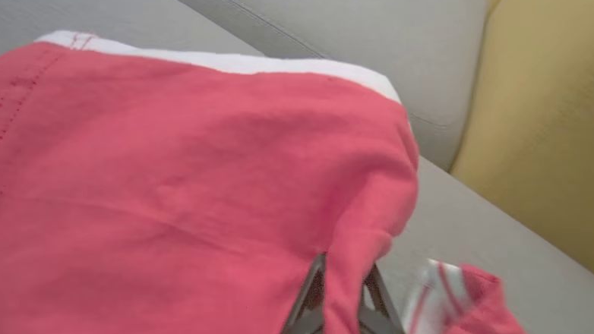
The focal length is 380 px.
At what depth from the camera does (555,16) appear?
503mm

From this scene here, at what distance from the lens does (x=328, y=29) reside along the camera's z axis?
0.516 m

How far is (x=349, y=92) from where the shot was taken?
0.126 metres

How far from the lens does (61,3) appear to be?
0.927 ft

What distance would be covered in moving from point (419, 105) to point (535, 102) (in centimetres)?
14.1

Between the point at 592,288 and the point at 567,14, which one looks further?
the point at 567,14

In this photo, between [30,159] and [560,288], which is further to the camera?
[560,288]

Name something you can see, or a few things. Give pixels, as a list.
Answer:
- red garment [118, 233]

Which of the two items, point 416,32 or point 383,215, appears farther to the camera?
point 416,32

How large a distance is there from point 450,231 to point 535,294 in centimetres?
8.1

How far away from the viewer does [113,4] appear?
0.312 meters

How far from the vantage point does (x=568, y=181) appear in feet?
1.219

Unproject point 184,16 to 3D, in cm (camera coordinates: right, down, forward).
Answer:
(-9.3, -12.5, 35.1)

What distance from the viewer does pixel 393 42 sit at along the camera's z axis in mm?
565

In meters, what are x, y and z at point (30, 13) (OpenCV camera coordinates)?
(-0.162, -0.093, 0.260)

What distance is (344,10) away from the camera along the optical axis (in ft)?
1.830

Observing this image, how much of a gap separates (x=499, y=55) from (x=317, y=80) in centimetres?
65.4

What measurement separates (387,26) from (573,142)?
0.326 metres
